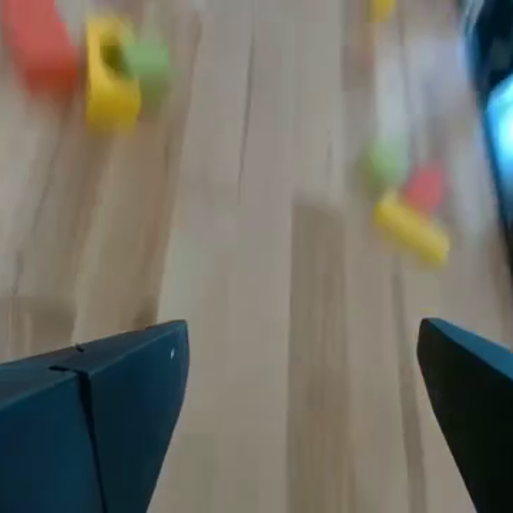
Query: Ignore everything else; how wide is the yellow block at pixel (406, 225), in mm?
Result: Something like 28 millimetres.
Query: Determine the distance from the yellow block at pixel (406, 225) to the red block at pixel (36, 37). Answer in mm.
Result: I'd say 290 millimetres.
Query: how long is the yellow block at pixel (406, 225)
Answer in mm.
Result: It's about 73 millimetres long.
